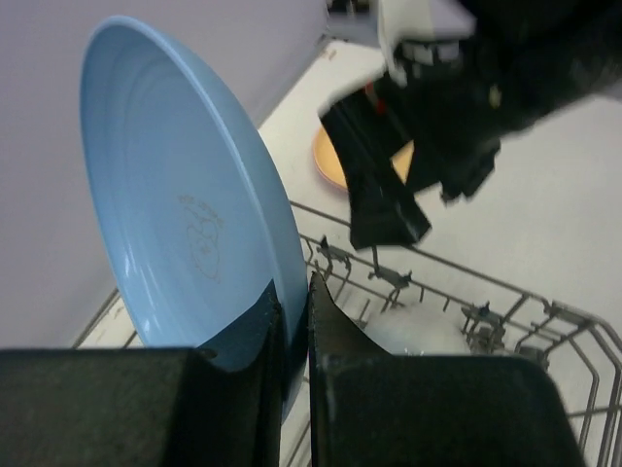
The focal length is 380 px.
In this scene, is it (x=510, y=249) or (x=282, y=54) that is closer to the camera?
(x=510, y=249)

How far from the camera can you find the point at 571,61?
0.167 meters

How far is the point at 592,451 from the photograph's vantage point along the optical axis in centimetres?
39.2

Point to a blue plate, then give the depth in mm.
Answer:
(185,205), 198 mm

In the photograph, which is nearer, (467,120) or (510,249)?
(467,120)

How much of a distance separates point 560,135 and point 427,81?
492 millimetres

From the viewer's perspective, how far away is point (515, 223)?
0.530 m

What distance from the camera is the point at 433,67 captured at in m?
0.209

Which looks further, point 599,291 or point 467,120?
point 599,291

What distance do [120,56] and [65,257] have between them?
1.476 feet

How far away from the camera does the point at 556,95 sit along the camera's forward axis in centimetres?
17.9

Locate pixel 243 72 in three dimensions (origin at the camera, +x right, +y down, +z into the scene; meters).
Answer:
(-0.133, -0.295, 0.678)

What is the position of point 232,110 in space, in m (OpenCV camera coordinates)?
(-0.025, -0.038, 0.114)

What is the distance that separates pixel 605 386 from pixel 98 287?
0.681 meters

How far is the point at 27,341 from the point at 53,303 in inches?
2.33

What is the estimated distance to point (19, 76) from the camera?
15.81 inches

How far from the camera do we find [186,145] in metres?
0.174

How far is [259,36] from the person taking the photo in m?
0.678
